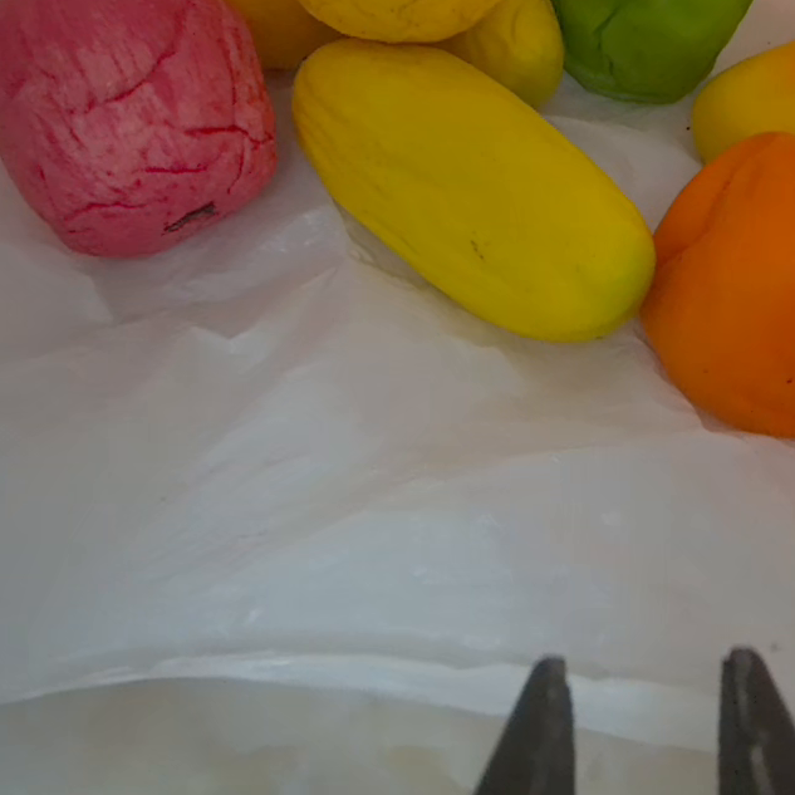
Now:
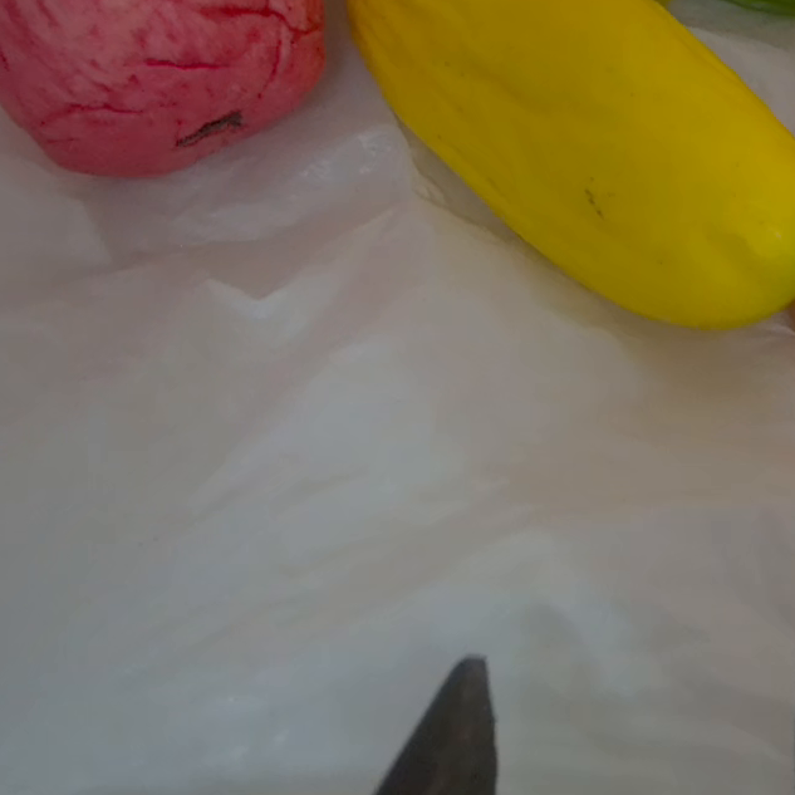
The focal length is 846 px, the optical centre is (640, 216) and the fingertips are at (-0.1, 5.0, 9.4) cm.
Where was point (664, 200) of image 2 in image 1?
[525, 243]
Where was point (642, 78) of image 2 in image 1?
[510, 159]
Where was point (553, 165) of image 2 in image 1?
[447, 225]
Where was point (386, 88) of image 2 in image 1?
[324, 177]
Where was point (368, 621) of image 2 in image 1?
[316, 543]
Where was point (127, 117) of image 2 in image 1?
[132, 211]
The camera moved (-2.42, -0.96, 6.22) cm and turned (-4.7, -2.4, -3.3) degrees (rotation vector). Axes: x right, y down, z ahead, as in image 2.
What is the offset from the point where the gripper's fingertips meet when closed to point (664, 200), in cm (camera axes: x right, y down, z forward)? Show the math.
Same point in image 1: (525, 243)
Lens distortion: small
With the camera's turn undone = (525, 243) rotated by (4.7, 2.4, 3.3) degrees = (561, 168)
Shift in x = 561 - 664 = -103 px
Pixels from centre = 561 - 640 = -79 px
Depth = (focal length · move right - pixels from centre · move ahead) / shift = (846 · (-2.42) - (-79) · 6.22) / (-103) = (-2047.32 - (-491.38)) / (-103) = -1555.94 / (-103) = 15.1 cm
Right of the camera = (x - centre x) · depth / focal length = (664 - 640) · 15.1 / 846 = 0.4 cm
Down from the camera = (y - centre y) · depth / focal length = (200 - 216) · 15.1 / 846 = -0.3 cm
From the fingertips = (right, down, depth) - fingertips = (0.4, -0.3, 15.1) - (-0.1, 5.0, 9.4) = (0.5, -5.3, 5.7) cm
Would closing now pinch that exact spot? no
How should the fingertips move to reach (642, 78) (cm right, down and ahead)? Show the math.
Same point in image 1: (510, 159)
Lens distortion: small
With the camera's turn undone = (510, 159) rotated by (4.7, 2.4, 3.3) degrees = (551, 83)
Shift in x = 551 - 642 = -91 px
Pixels from centre = 551 - 640 = -89 px
Depth = (focal length · move right - pixels from centre · move ahead) / shift = (846 · (-2.42) - (-89) · 6.22) / (-91) = (-2047.32 - (-553.58)) / (-91) = -1493.74 / (-91) = 16.4 cm
Right of the camera ≈ 0.0 cm
Down from the camera ≈ -2.5 cm
From the fingertips = (right, down, depth) - fingertips = (0.0, -2.5, 16.4) - (-0.1, 5.0, 9.4) = (0.1, -7.5, 7.0) cm
Would closing now pinch that exact spot? no
